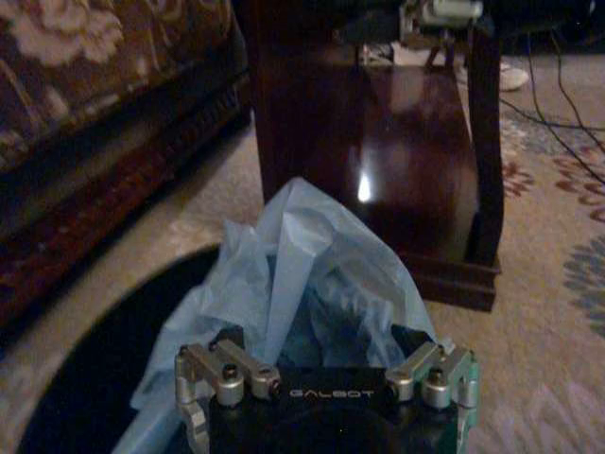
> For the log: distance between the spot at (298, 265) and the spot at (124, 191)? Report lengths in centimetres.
Looks like 64.2cm.
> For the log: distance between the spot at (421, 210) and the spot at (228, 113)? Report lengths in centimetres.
Looks like 73.7cm.
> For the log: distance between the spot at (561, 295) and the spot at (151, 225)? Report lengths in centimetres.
Looks like 92.2cm.
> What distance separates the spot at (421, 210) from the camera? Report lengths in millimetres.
Depth: 663mm.
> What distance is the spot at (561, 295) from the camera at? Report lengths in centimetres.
Roughly 56.1cm.
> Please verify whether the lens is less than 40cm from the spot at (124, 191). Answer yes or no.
no
